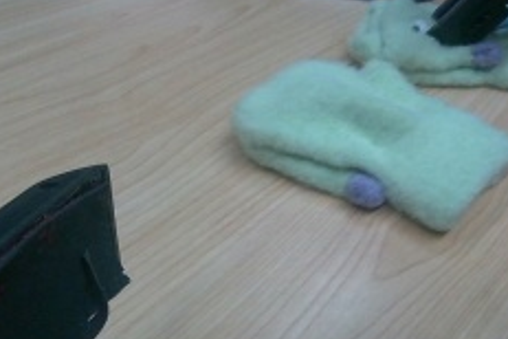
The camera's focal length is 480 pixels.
**Question:** If the purple pom-pom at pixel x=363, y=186 were pushed directly toward the centre of the photo, which way would it move in the image, left or right?
**Answer:** left

**Question:** If you scatter-plot the objects' pixel coordinates on matplotlib's default y-up axes without inverting them, which of the purple pom-pom or the fuzzy green sock at pixel x=337, y=124 is plotted higher?
**Answer:** the purple pom-pom

**Question:** If we cropped this photo down to only its right half, would the purple pom-pom still be in it?
**Answer:** yes

